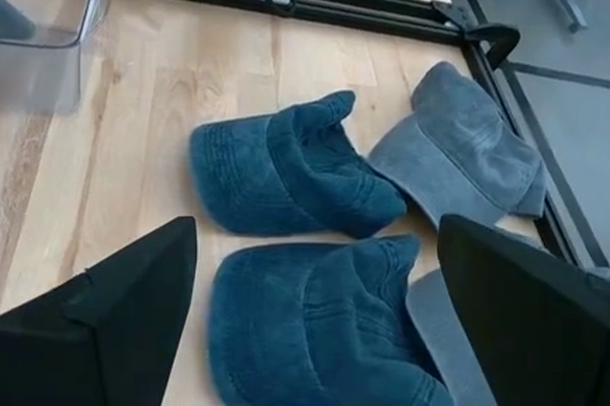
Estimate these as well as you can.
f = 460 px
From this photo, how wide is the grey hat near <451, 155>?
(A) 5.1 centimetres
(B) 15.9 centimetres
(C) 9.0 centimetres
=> B
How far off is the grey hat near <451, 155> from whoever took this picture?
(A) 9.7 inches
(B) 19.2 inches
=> B
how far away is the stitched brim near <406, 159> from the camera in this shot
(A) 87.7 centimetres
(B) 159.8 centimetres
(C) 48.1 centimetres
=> C
